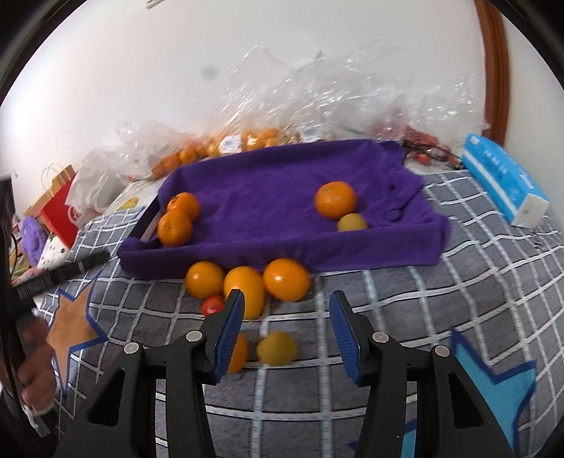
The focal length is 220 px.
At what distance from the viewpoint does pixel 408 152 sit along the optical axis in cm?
30.0

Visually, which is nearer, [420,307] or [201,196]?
[420,307]

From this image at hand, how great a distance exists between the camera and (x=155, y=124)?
0.343 metres

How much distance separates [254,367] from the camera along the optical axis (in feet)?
0.430

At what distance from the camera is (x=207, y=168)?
0.324 metres

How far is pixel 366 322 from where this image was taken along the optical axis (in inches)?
3.33

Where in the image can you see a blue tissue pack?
[504, 183]

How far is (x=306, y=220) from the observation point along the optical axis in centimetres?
22.7

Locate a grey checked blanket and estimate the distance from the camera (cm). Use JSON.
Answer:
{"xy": [440, 299], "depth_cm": 13.8}

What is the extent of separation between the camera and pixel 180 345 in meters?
0.067

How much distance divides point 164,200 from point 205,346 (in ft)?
0.866

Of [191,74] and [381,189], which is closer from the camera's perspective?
[381,189]

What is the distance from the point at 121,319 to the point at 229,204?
7.60 inches

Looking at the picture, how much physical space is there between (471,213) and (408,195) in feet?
0.335

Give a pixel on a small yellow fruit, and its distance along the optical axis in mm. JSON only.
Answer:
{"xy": [351, 222], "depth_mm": 185}

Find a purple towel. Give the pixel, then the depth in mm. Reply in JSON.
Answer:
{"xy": [275, 183], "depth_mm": 292}

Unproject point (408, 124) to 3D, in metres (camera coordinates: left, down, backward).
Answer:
(-0.241, -0.229, -0.333)

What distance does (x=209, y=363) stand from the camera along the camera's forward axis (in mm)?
64

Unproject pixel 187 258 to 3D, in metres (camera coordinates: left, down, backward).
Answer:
(0.088, 0.016, -0.179)

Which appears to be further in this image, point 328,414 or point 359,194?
point 359,194

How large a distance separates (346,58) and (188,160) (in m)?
0.377

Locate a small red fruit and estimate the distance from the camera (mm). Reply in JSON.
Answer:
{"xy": [212, 304], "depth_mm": 154}
